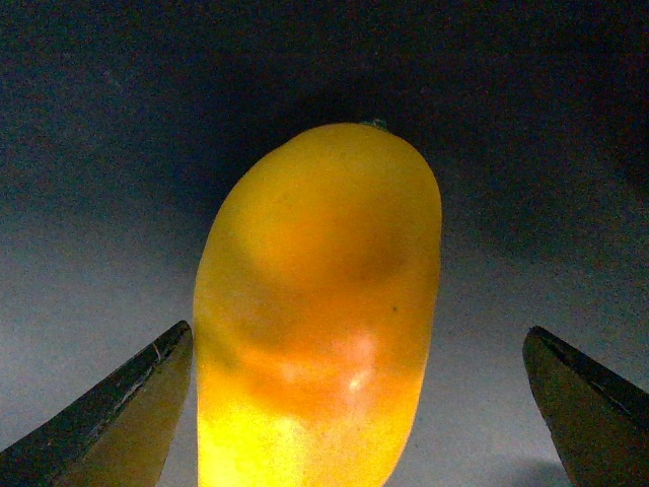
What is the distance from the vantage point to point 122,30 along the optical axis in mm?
116

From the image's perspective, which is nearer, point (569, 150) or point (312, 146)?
point (312, 146)

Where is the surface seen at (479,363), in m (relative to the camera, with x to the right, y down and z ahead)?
(0.053, 0.040, 0.140)

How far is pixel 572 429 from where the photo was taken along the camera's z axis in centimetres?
8.4

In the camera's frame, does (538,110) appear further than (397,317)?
Yes

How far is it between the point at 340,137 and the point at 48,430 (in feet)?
0.26

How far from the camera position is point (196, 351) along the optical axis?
96mm

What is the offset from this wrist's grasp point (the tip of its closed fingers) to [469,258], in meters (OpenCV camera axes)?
(0.039, -0.019, 0.031)

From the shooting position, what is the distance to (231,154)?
0.402 feet

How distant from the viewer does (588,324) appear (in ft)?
0.45

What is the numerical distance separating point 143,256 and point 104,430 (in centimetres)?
7.2

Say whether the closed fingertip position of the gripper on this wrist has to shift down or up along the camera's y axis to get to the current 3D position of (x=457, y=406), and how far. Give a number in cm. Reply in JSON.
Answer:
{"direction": "down", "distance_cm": 3.4}

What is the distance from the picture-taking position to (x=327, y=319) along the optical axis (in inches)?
3.11

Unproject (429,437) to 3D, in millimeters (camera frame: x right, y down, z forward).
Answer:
(38, 69, 146)

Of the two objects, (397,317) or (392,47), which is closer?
(397,317)

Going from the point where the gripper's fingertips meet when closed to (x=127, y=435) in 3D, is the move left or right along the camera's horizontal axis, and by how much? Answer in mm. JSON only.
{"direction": "left", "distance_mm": 44}

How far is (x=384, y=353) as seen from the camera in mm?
83

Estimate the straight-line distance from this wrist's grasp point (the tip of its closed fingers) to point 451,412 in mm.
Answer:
67

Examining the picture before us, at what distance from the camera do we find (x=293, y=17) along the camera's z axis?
0.12 metres

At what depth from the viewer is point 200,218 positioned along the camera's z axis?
12.7 cm

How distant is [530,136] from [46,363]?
17.6cm

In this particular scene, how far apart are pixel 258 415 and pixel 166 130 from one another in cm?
8.6

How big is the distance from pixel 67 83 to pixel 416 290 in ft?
0.38

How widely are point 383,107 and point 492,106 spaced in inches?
1.31

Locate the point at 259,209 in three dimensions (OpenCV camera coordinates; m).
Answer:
(-0.014, -0.008, 0.084)
